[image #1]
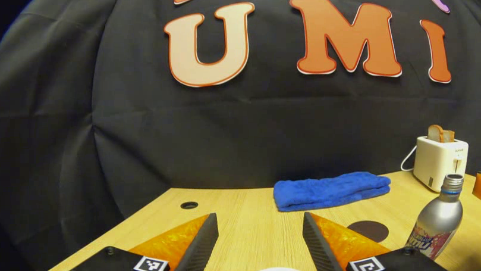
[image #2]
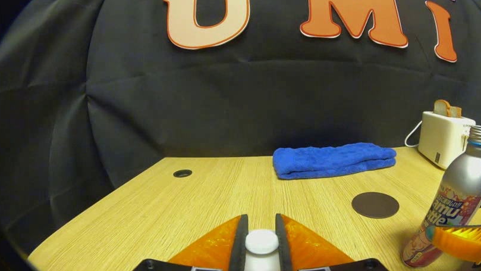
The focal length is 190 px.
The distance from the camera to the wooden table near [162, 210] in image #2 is 33.0 cm.
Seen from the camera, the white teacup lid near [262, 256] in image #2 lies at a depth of 9.4 cm.
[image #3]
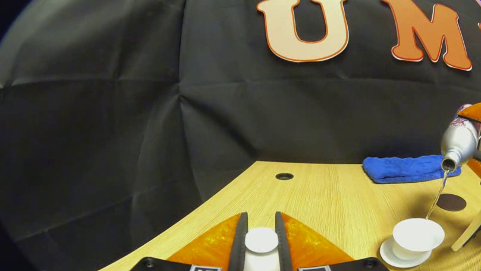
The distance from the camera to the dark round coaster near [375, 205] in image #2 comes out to 25.4 cm.
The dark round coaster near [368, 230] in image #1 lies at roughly 27.2 cm from the camera.
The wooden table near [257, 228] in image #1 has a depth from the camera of 38.3 cm.
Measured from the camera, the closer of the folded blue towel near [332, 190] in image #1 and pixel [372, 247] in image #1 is pixel [372, 247] in image #1.
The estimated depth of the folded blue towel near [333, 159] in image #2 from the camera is 45.2 cm.
